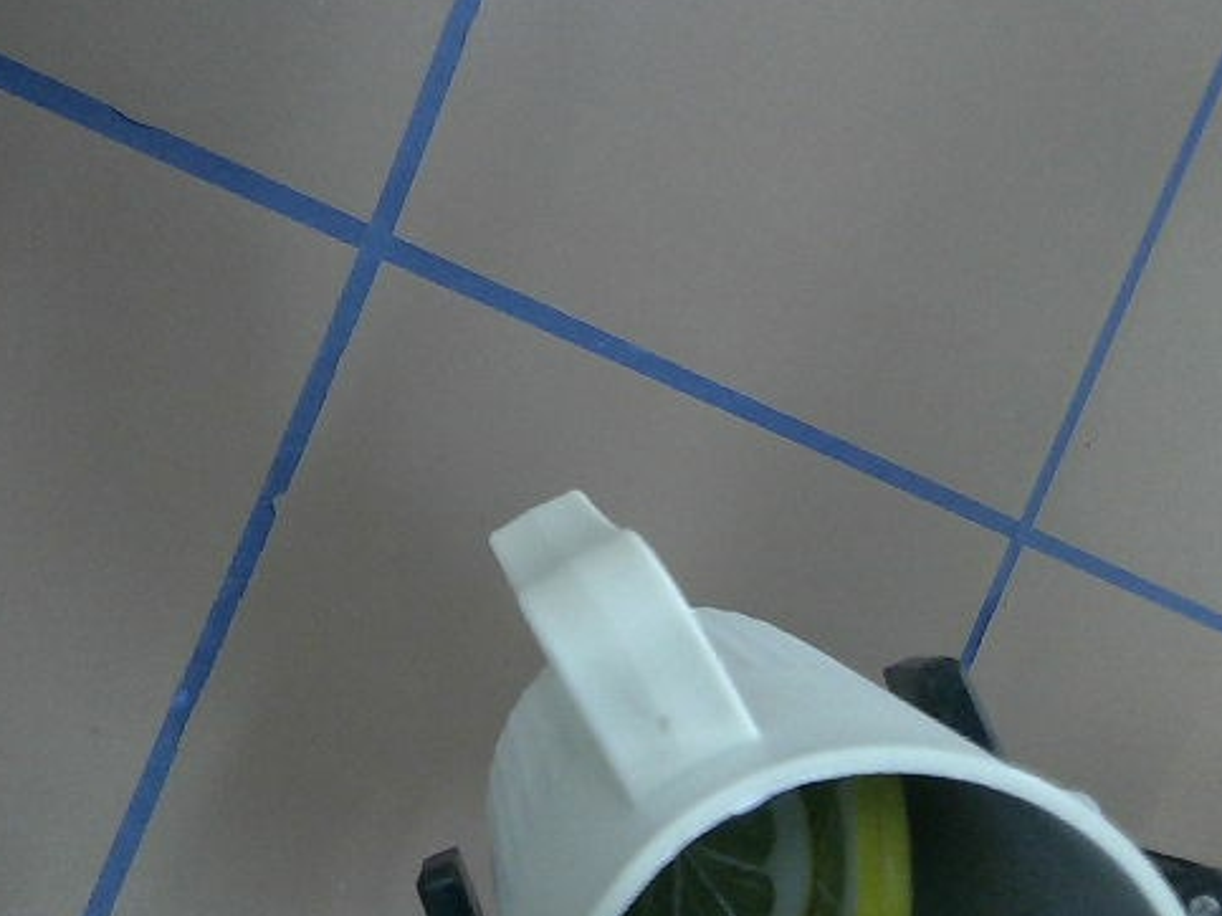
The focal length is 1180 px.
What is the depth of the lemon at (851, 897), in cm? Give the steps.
Physical size ≈ 1.6 cm
Endpoints: (813, 897), (909, 897)
Size in the image = 909 - 813 = 96 px
Distance = focal length · physical size / size in the image = 1180 · 1.6 / 96 = 19.7 cm
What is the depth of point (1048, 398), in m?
0.60
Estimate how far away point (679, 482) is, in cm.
51.7
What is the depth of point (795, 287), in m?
0.52
